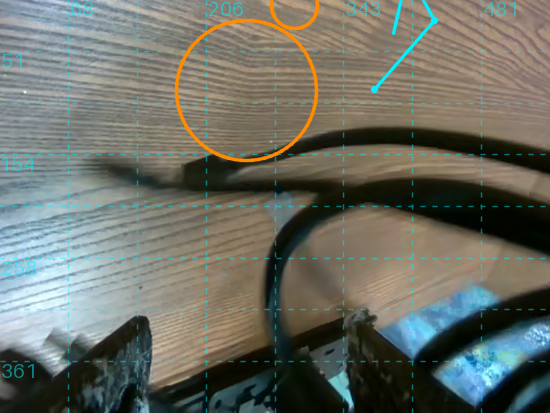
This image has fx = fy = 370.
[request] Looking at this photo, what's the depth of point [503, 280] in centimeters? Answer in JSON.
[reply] {"value_cm": 74.4}
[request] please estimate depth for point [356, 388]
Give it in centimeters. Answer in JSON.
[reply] {"value_cm": 8.9}
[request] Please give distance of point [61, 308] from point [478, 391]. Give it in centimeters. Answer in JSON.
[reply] {"value_cm": 88.6}
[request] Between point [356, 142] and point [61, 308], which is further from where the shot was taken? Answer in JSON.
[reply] {"value": "point [356, 142]"}
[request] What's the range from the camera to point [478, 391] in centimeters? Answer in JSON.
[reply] {"value_cm": 81.8}
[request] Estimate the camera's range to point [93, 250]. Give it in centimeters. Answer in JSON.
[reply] {"value_cm": 22.8}
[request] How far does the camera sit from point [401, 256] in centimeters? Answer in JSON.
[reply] {"value_cm": 49.2}
